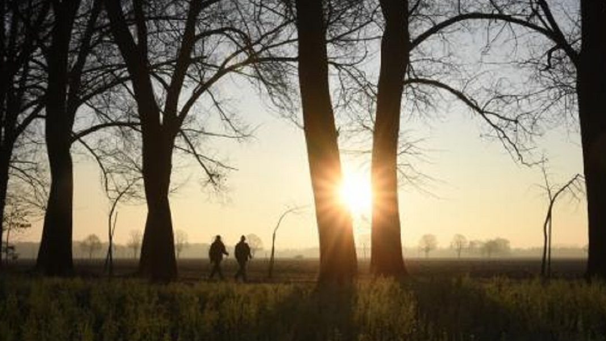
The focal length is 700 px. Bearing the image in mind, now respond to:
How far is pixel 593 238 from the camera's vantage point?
13.4 meters

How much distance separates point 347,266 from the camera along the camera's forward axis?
1116 centimetres

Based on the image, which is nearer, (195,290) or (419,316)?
(419,316)

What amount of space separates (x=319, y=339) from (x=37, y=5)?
54.2 ft

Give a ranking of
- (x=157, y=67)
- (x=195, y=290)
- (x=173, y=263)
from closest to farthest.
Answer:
(x=195, y=290) → (x=173, y=263) → (x=157, y=67)

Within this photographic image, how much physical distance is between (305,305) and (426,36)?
1187 centimetres

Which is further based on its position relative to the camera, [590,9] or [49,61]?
[49,61]

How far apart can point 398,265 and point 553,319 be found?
8473mm

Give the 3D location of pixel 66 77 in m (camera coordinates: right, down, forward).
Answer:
(-5.77, -2.28, 17.28)

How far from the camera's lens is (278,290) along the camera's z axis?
9.65 meters

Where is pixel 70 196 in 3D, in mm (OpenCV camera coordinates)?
(-5918, 654, 17989)

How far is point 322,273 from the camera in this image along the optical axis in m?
11.2

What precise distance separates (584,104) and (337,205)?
597 cm

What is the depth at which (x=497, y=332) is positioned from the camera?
655 cm

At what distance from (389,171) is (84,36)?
11588 mm

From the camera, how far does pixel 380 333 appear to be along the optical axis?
6338mm

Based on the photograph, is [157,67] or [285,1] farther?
[157,67]

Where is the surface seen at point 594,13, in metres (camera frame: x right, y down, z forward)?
(5.91, -3.18, 14.06)

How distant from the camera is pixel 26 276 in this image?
43.1 ft

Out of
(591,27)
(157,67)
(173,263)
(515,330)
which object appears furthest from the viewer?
(157,67)

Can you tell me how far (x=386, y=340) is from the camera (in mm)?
6044

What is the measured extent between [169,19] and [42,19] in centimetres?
344

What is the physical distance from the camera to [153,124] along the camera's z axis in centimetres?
1612
